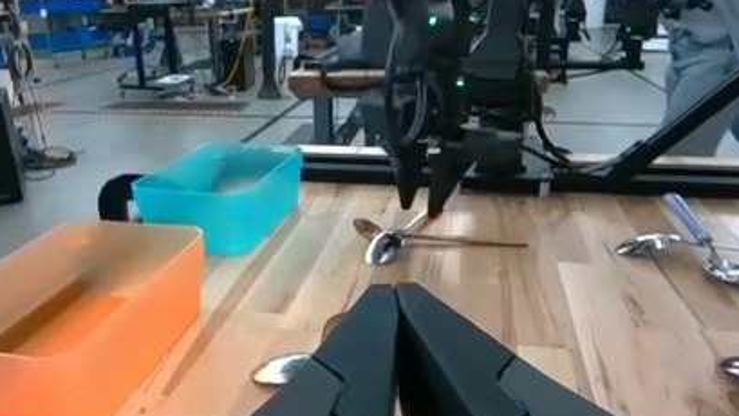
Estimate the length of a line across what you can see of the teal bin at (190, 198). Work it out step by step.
Physical span ≈ 18.0 cm
Edge pixels: (134, 198), (297, 198)
Span in pixels = 297 - 134 = 163 px
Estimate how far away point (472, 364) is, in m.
0.072
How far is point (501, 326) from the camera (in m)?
0.445
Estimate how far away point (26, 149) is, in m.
3.876
